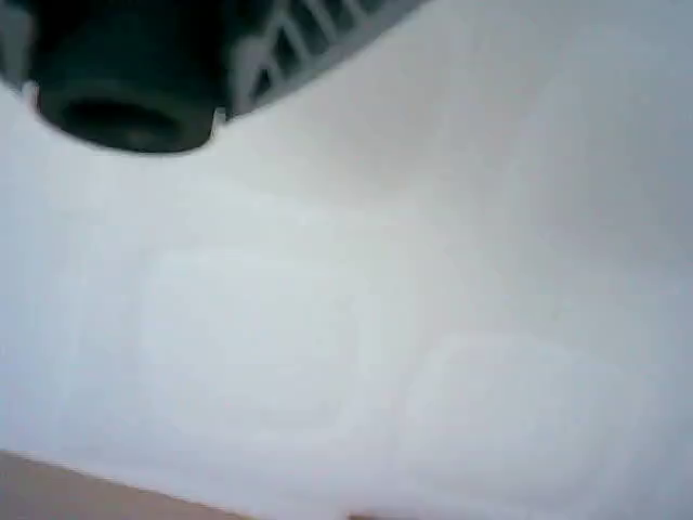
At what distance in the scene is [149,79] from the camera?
7.1 centimetres

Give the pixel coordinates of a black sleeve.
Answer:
(125,93)

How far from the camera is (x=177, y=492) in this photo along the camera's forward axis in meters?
0.179

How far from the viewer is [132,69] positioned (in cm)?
7.0
